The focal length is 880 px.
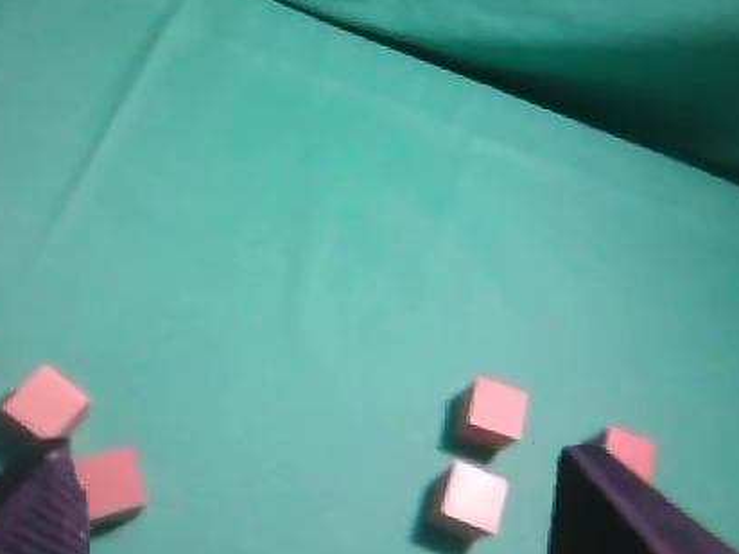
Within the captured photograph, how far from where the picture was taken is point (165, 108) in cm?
56.8

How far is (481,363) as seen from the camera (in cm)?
54.3

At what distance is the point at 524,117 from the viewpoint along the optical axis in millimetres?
646

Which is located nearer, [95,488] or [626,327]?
[95,488]

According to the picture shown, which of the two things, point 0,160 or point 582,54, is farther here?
point 582,54

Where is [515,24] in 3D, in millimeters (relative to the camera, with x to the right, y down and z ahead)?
(102, -178, 618)

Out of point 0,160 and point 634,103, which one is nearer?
point 0,160

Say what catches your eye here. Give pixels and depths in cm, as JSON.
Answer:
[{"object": "short column", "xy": [474, 501], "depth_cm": 47.3}]

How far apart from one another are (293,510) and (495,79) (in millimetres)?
358

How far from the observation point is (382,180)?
0.587 meters

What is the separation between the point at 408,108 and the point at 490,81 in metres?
0.084

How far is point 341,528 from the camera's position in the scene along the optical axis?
477 mm

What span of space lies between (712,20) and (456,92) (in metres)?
0.173

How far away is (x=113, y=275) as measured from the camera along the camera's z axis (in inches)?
19.86

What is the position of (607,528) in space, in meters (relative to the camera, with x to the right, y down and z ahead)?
(0.026, 0.028, 0.102)

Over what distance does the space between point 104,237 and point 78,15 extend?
0.174 meters

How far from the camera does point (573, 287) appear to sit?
588mm

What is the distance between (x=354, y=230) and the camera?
0.562 meters
